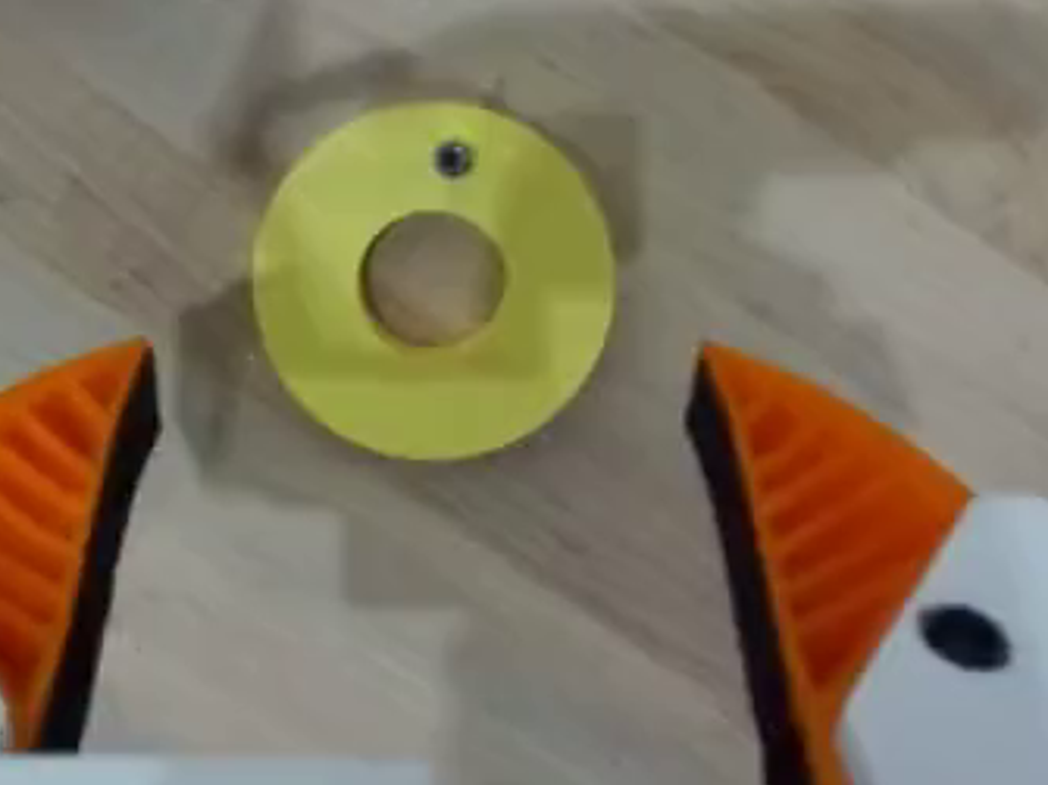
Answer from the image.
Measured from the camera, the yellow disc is 296 mm away.
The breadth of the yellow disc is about 88 mm.
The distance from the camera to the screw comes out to 276 mm.
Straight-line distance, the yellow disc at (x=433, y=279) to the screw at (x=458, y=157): 35 mm.
